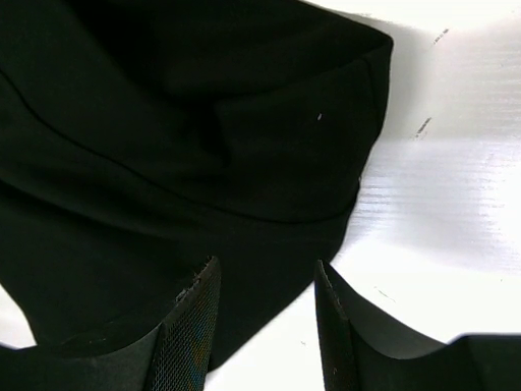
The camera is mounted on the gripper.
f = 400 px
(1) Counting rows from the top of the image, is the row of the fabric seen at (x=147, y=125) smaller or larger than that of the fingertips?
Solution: smaller
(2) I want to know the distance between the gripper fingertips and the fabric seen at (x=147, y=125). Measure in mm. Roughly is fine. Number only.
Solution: 99
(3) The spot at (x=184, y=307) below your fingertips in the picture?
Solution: yes
